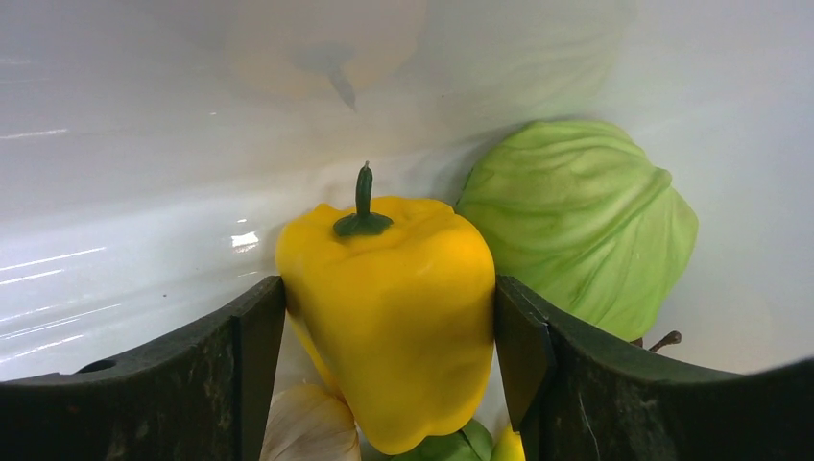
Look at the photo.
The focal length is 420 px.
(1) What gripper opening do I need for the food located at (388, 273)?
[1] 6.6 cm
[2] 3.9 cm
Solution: [1]
